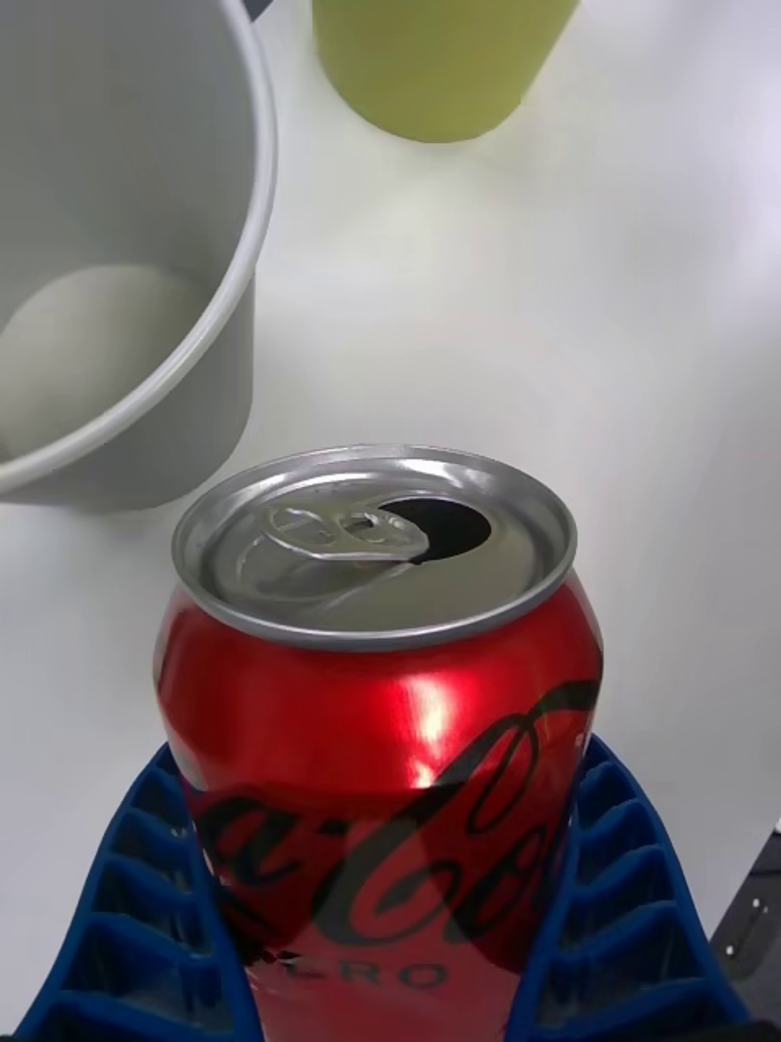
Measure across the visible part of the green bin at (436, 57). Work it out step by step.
Physical span ≈ 14.0 cm
Opposite edges: (324, 71), (537, 71)
Apparent span = 537 − 324 = 213 px
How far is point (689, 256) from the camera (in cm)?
45.8
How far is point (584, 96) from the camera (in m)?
0.461
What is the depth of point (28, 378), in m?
0.386
